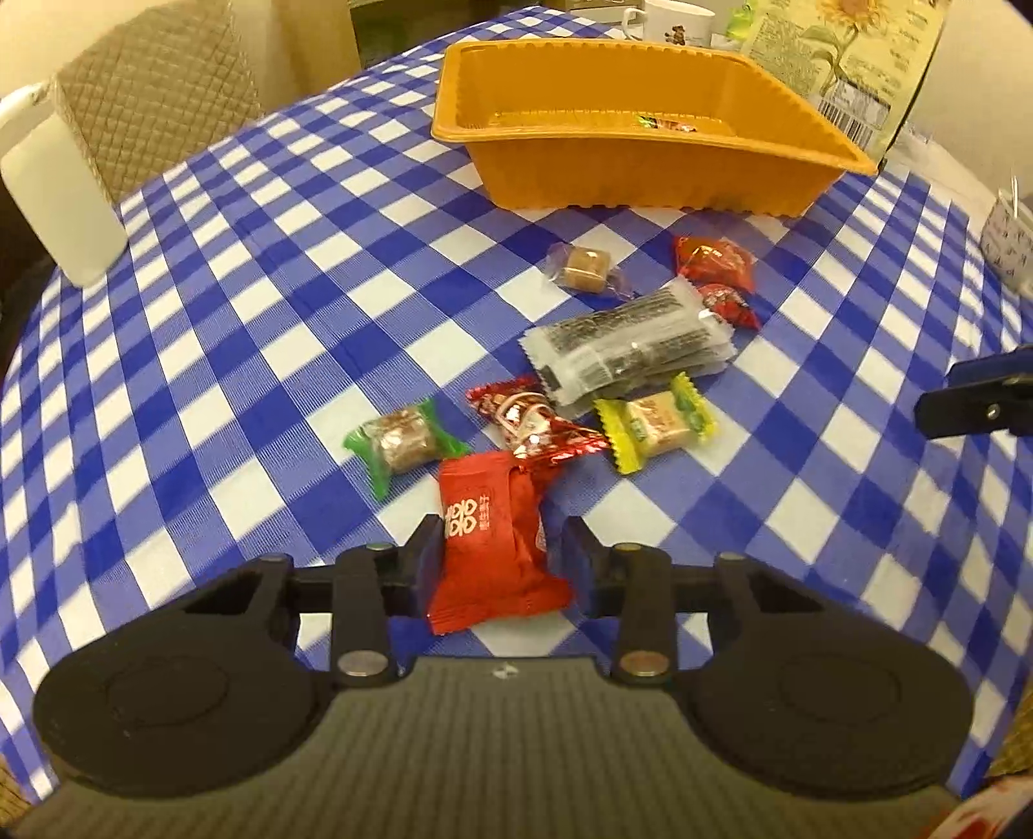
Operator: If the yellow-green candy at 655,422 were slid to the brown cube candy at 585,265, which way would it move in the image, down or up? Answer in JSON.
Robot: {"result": "up"}
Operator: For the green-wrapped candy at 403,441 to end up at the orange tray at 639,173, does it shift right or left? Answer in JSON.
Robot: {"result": "right"}
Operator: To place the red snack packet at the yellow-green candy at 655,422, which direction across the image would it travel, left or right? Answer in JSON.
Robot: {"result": "right"}
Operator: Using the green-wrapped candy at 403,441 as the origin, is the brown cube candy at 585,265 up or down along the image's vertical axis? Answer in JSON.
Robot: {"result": "up"}
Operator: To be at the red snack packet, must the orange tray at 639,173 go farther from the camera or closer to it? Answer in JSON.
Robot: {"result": "closer"}
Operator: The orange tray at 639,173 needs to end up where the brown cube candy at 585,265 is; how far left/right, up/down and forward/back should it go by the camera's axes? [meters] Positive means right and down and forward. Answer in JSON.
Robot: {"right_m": -0.037, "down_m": 0.063, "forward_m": -0.014}
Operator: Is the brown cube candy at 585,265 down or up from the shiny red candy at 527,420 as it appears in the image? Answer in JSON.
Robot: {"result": "up"}
